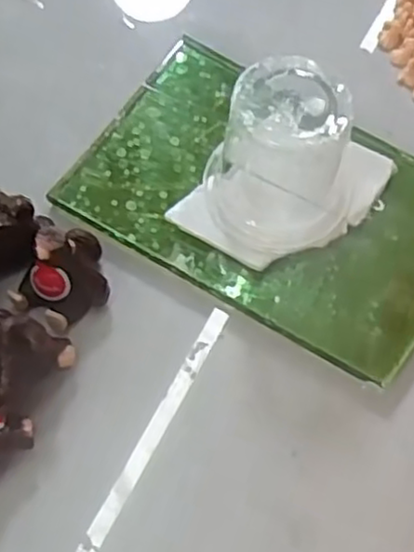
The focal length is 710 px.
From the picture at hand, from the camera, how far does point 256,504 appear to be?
16.5cm

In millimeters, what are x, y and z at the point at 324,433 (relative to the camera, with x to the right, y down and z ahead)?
(28, 38, 173)

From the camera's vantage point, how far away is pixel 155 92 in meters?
0.209

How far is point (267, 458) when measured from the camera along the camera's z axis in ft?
0.559

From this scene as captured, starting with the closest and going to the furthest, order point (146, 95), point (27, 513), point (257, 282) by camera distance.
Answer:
point (27, 513), point (257, 282), point (146, 95)

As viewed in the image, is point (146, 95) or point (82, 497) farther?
point (146, 95)

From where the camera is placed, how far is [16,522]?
0.527 ft

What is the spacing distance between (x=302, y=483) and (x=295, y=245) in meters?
0.059

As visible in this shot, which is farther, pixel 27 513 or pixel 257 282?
pixel 257 282

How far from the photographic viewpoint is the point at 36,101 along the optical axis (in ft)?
0.706

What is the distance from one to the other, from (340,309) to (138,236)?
5.5 cm

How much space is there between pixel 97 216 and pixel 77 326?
0.100 feet

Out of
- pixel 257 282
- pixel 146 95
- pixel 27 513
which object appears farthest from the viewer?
pixel 146 95

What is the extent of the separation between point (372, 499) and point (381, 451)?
0.44 inches

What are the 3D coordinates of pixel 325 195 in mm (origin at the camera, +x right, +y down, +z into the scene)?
(32, -22, 194)

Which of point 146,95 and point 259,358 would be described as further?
point 146,95

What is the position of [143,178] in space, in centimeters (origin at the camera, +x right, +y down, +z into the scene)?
(-1.8, -2.7, 19.7)

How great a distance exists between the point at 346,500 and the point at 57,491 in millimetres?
67

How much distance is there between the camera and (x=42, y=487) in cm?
16.5

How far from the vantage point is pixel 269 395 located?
0.580 ft

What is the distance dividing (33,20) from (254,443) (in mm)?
150

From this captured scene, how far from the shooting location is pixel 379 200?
7.68 inches

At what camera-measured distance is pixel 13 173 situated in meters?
0.202
